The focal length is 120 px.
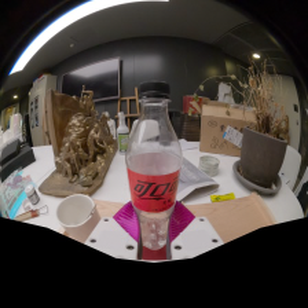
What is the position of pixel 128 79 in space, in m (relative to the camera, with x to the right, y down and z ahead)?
(-0.495, -1.404, 1.919)

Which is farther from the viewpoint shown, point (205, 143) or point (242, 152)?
point (205, 143)

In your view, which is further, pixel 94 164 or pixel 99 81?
pixel 99 81

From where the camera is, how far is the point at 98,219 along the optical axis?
178mm

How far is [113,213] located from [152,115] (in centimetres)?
27.7

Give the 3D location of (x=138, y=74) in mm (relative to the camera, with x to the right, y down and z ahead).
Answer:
(-313, -1478, 1901)

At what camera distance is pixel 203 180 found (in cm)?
35.7

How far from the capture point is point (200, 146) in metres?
0.667

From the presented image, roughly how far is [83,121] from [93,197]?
1.038ft

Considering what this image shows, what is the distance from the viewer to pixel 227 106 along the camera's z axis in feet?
2.068

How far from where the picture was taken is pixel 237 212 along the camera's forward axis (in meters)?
0.236

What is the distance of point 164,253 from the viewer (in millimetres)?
163

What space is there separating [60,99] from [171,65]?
7.266ft

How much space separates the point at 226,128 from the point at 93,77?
2442 millimetres

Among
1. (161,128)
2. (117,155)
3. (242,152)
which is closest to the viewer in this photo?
(161,128)

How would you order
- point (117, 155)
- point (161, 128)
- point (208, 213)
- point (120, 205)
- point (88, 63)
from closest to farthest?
point (161, 128) → point (208, 213) → point (120, 205) → point (117, 155) → point (88, 63)

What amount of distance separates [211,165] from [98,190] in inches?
15.93

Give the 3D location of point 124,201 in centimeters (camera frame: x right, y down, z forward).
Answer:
(-8.7, 13.7, 31.6)

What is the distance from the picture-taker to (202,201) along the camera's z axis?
11.95 inches

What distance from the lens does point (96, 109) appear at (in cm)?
208.7

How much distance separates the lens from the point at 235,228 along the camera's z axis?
188 millimetres

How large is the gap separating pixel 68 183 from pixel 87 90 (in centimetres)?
231.3

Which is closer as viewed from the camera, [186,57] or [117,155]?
[117,155]
